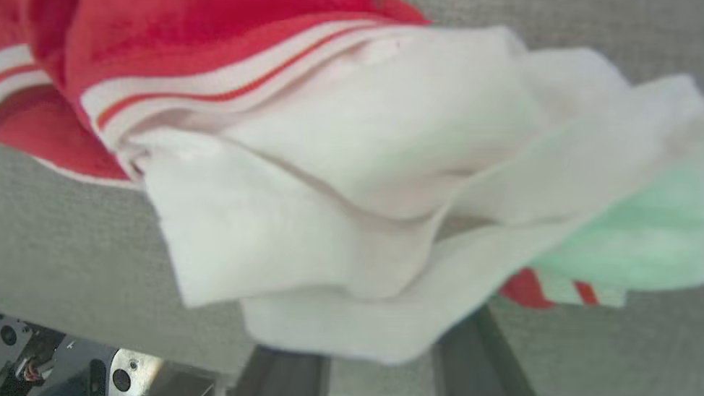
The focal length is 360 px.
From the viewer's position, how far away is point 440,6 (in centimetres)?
9.7

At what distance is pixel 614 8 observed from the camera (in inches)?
3.44

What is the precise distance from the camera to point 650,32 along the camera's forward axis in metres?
0.087

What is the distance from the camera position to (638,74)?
0.090 metres

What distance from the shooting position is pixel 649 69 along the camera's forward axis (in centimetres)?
9.0

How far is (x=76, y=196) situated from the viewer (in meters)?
0.141

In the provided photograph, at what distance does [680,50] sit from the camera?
0.087m

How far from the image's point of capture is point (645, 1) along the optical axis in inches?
3.37

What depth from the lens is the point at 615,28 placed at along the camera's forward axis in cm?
8.9
